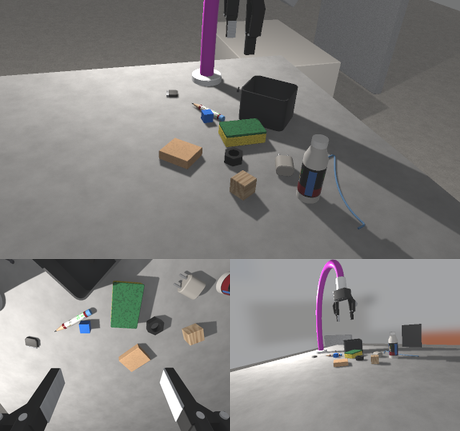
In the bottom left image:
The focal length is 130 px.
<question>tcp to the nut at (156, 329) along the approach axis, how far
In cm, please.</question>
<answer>approx. 21 cm</answer>
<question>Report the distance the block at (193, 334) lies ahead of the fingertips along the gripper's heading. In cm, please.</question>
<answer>approx. 19 cm</answer>
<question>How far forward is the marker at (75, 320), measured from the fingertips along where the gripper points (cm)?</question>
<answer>approx. 20 cm</answer>
